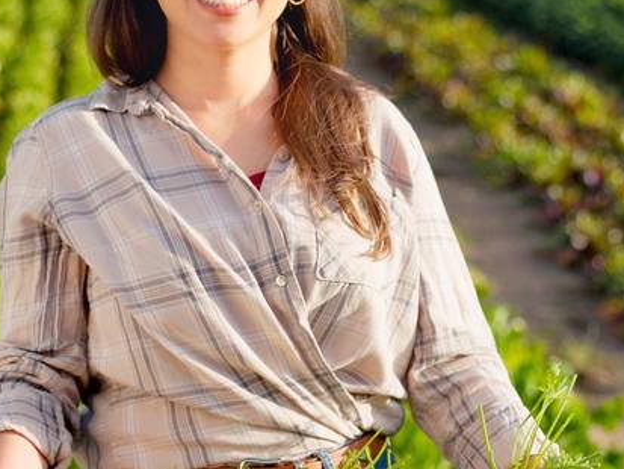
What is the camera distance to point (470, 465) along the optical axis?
2.16 metres

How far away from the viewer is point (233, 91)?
2.23 meters

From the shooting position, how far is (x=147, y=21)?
228 cm

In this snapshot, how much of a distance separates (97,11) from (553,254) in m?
6.11

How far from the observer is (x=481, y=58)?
38.6ft

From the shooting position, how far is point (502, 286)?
771 cm

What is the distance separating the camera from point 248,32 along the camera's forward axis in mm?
2141

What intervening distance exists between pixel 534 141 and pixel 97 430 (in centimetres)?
752

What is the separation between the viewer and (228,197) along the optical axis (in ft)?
7.12

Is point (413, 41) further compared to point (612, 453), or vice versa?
point (413, 41)

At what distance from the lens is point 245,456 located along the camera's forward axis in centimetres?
208

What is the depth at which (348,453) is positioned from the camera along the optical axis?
2.07 meters

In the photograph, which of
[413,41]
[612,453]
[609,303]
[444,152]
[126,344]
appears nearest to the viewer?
[126,344]

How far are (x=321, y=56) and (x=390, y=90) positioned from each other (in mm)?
258

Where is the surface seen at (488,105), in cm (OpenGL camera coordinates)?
(108, 79, -1065)

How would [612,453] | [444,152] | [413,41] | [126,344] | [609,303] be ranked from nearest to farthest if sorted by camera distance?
[126,344]
[612,453]
[609,303]
[444,152]
[413,41]

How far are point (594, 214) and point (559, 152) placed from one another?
0.72 metres

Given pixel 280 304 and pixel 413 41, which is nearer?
pixel 280 304

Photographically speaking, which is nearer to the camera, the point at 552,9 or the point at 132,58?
the point at 132,58

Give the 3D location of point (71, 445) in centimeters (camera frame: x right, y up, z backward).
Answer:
(-29, -26, -212)

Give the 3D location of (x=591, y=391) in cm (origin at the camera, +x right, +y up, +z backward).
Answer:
(104, -58, -641)

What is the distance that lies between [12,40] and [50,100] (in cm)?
284

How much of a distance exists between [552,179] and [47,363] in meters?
6.82
